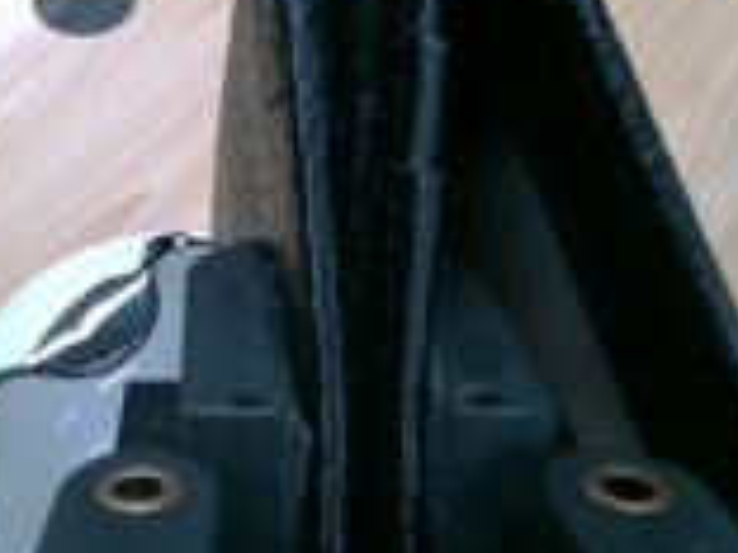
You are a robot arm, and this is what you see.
[INFO] estimated depth of the spot at (404,319) (m): 0.085
[INFO] estimated depth of the spot at (641,418) (m): 0.107
[INFO] estimated depth of the spot at (338,465) (m): 0.082
